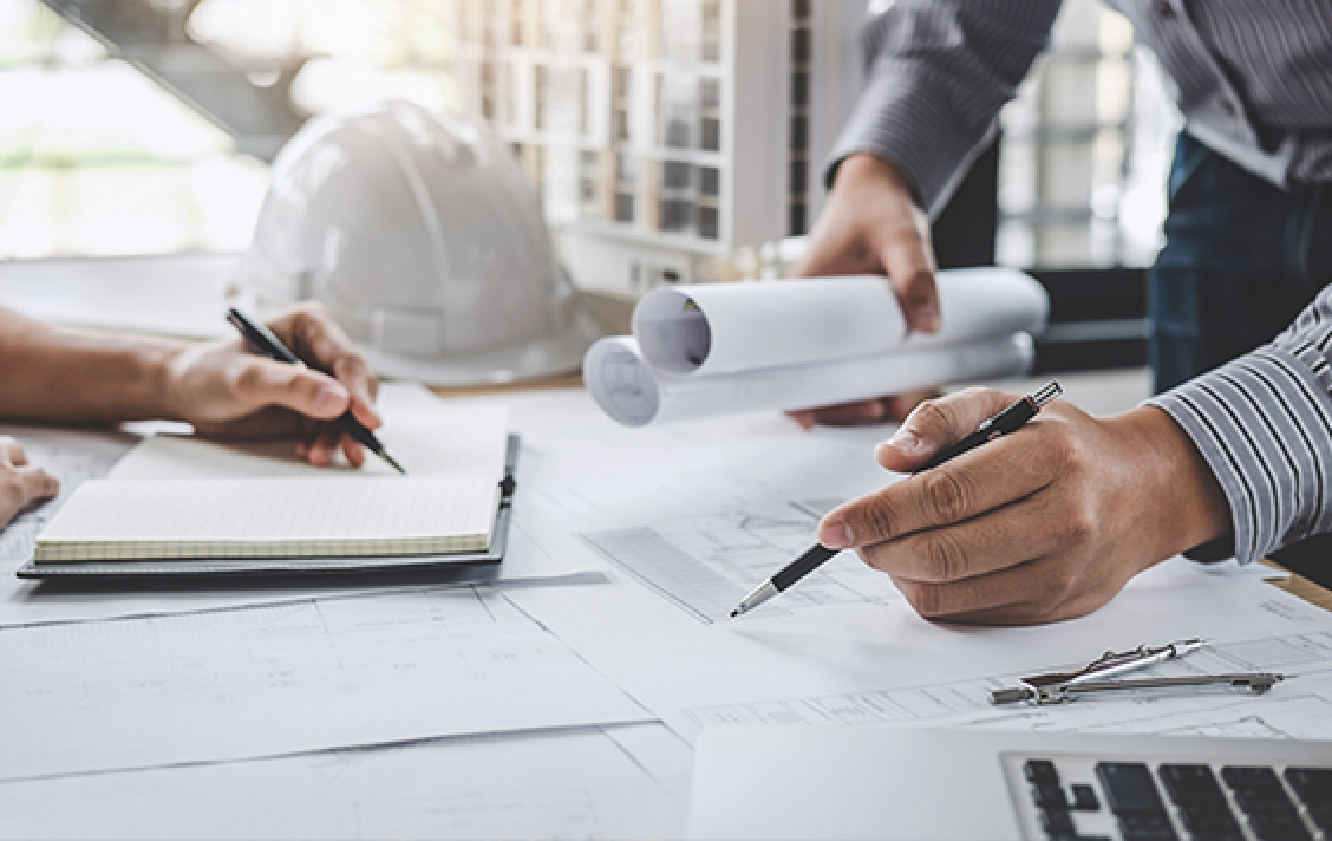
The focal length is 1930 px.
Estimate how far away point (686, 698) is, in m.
0.657
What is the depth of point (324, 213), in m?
1.111
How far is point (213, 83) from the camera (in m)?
1.378
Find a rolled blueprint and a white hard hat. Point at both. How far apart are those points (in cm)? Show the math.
Rolled blueprint: pixel (782, 386), depth ≈ 92.5 cm
White hard hat: pixel (416, 249), depth ≈ 111.0 cm
Gap in the image plane ≈ 21.6 cm
Depth gap = 111.0 - 92.5 = 18.5 cm
Distance = √(gap in the image plane² + depth gap²) = √(21.6² + 18.5²) = 28.4 cm
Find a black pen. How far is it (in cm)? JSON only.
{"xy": [952, 452], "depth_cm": 72.4}
